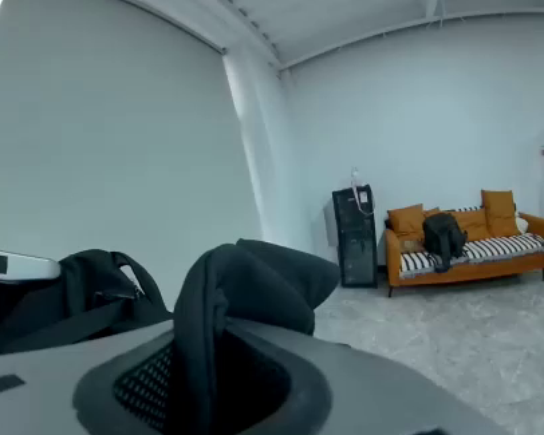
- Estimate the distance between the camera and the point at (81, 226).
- About 0.50 m.
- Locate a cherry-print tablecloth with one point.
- Not in frame.
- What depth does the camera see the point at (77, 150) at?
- About 0.49 m.
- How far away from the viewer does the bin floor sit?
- Bin floor not found.
